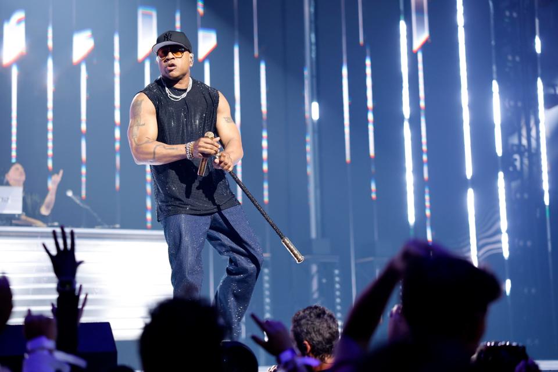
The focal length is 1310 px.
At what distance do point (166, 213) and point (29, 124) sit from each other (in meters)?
10.9

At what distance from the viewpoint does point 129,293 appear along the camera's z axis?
1116 cm

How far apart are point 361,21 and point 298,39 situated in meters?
0.81

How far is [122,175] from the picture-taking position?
16984 millimetres

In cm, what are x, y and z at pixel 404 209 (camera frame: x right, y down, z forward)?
(146, 27, 1522)

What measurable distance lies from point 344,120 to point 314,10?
4.66 ft

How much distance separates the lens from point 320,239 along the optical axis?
45.5 ft

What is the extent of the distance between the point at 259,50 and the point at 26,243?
5974 mm

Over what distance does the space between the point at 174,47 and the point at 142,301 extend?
4.71 metres

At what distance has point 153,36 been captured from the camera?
16.7 metres

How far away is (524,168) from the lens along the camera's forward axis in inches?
562

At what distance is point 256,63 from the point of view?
52.5ft

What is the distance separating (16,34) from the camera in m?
16.8

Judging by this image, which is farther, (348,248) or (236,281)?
(348,248)

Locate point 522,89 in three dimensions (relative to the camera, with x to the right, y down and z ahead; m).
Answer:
(2.72, -1.07, 14.62)

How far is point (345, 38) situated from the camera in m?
15.7

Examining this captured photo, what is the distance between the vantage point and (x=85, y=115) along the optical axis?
17266 millimetres

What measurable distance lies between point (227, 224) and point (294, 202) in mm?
8438

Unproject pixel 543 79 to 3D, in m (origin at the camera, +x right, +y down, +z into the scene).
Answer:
(2.94, -1.18, 14.54)

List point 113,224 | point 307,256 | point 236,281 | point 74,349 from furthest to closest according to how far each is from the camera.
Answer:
1. point 113,224
2. point 307,256
3. point 236,281
4. point 74,349

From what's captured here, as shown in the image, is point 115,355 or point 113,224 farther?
point 113,224

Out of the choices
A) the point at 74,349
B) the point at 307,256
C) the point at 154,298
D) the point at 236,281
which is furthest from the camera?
the point at 307,256

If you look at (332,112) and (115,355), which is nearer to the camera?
(115,355)
